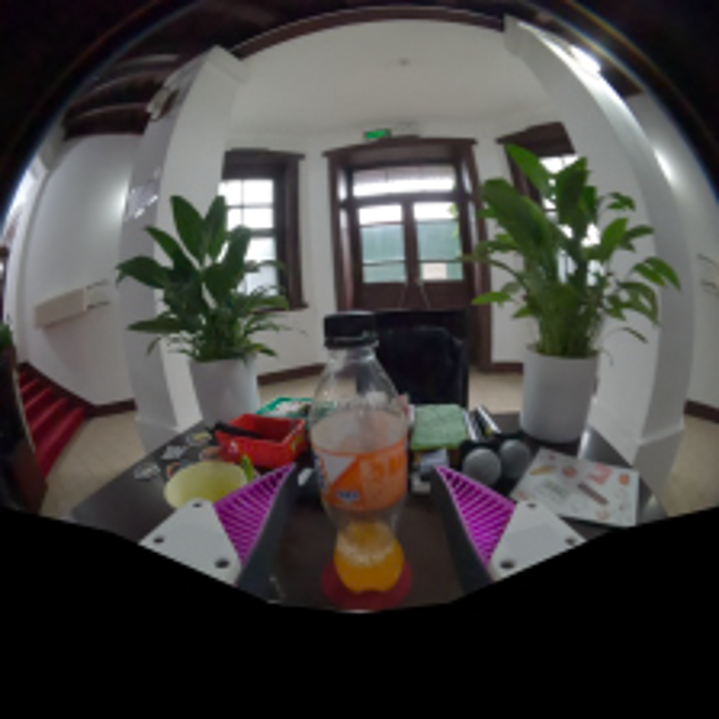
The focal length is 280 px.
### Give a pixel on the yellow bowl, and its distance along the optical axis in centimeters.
<207, 483>, 27.2 centimeters

